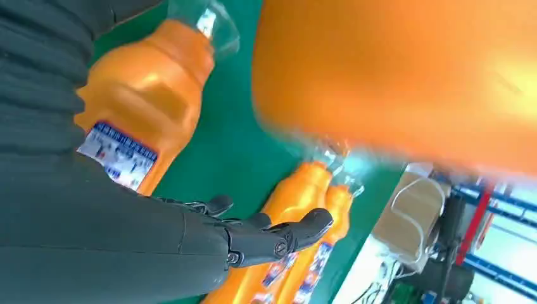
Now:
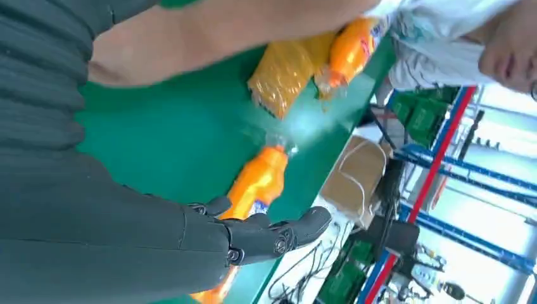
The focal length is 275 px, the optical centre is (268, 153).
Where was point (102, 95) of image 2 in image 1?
[200, 140]
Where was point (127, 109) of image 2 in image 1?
[218, 152]
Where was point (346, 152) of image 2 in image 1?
[399, 189]
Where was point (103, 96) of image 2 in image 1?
[200, 141]
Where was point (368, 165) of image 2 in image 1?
[424, 205]
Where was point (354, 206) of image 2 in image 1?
[411, 249]
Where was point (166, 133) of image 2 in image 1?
[246, 175]
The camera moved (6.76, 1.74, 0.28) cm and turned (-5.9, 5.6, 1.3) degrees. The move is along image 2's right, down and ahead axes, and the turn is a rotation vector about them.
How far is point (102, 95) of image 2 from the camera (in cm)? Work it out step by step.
In image 1: (200, 140)
Lens distortion: small
With the camera's turn undone = (200, 140) rotated by (5.9, -5.6, -1.3) degrees = (169, 112)
Parallax in x = 169 − 102 = 67 px
Pixels from centre = 169 − 268 = -99 px
Depth = (focal length × move right − pixels from centre × move ahead) / parallax = (275 × 6.76 − (-99) × 0.28) / 67 = (1859 − (-27.72)) / 67 = 1886.72 / 67 = 28.2 cm
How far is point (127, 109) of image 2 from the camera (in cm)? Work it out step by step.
In image 1: (218, 152)
Lens distortion: small
With the camera's turn undone = (218, 152) rotated by (5.9, -5.6, -1.3) degrees = (189, 125)
Parallax in x = 189 − 127 = 62 px
Pixels from centre = 189 − 268 = -79 px
Depth = (focal length × move right − pixels from centre × move ahead) / parallax = (275 × 6.76 − (-79) × 0.28) / 62 = (1859 − (-22.12)) / 62 = 1881.12 / 62 = 30.3 cm
